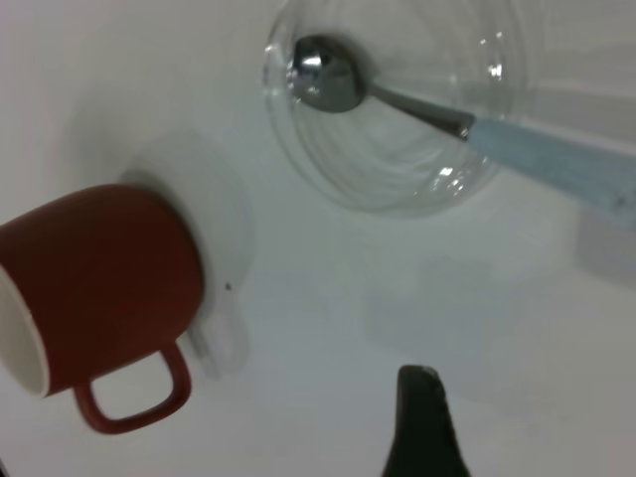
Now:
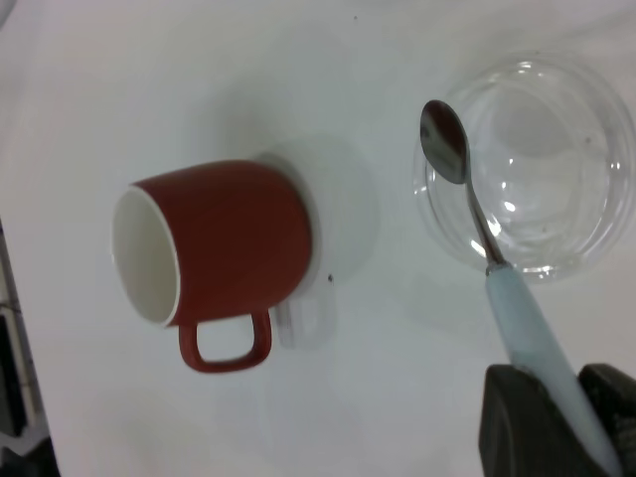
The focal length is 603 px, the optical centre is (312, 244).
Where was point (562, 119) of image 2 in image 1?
[383, 27]
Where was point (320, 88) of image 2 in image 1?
[152, 84]
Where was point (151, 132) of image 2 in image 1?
[23, 192]
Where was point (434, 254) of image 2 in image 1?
[314, 225]
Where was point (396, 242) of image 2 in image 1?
[275, 226]
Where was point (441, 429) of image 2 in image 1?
[383, 418]
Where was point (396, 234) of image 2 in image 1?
[272, 216]
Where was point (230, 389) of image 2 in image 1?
[178, 442]
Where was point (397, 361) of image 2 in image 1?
[318, 356]
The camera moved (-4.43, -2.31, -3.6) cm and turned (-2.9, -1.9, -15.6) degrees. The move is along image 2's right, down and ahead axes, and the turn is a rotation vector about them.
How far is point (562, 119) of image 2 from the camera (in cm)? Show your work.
Same point in image 1: (383, 27)
Lens distortion: small
Corrected for the turn = (383, 27) rotated by (2.9, 1.9, 15.6) degrees = (466, 22)
Shift in y = 22 − 119 = -97 px
Pixels from centre = 22 − 244 = -222 px
Depth = (focal length × move down − pixels from centre × move ahead) ÷ shift = (603 × (-2.31) − (-222) × (-3.6)) ÷ (-97) = (-1392.93 − 799.2) ÷ (-97) = -2192.13 ÷ (-97) = 22.6 cm
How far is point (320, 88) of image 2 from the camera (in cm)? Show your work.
Same point in image 1: (152, 84)
Lens distortion: small
Corrected for the turn = (152, 84) rotated by (2.9, 1.9, 15.6) degrees = (224, 17)
Shift in x = 224 − 320 = -96 px
Pixels from centre = 224 − 312 = -88 px
Depth = (focal length × move right − pixels from centre × move ahead) ÷ shift = (603 × (-4.43) − (-88) × (-3.6)) ÷ (-96) = (-2671.29 − 316.8) ÷ (-96) = -2988.09 ÷ (-96) = 31.1 cm
